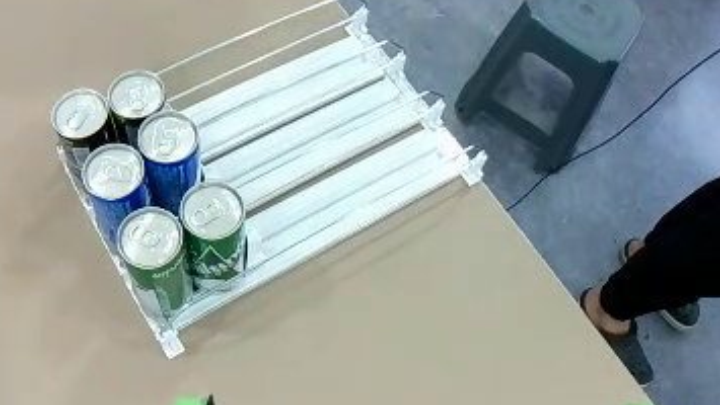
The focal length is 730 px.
Input: Could you figure out which of the rack at pixel x=329, y=142 and the green can at pixel x=211, y=209 is farther away?
Output: The rack.
Input: how wide would u say the green can at pixel x=211, y=209 is
A rough figure will do.
Output: 46 mm.
Input: So how far away from us is the blue can at pixel x=167, y=136 in this picture? A rough figure will do.
Output: 584 mm.
